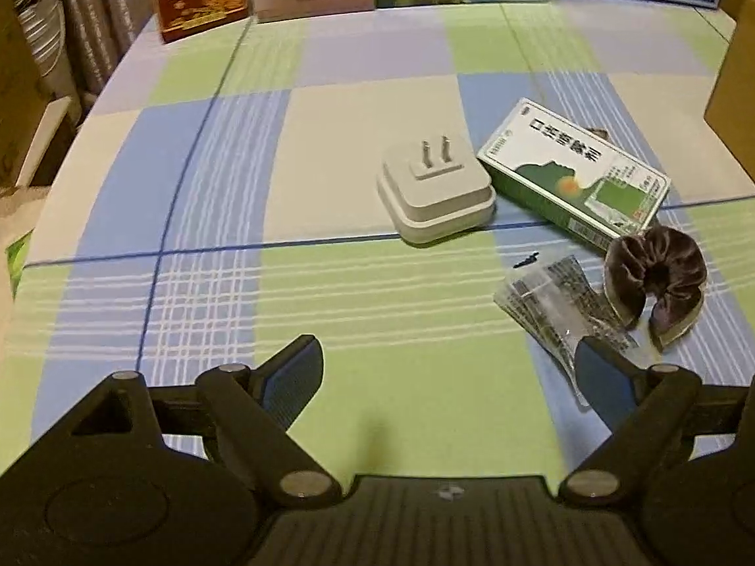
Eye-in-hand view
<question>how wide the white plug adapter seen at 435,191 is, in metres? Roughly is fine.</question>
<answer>0.06 m</answer>
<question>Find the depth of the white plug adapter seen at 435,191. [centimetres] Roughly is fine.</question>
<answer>28 cm</answer>
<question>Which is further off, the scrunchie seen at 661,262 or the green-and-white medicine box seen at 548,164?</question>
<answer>The green-and-white medicine box</answer>
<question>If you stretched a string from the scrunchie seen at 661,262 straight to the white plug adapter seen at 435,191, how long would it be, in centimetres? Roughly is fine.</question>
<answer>13 cm</answer>
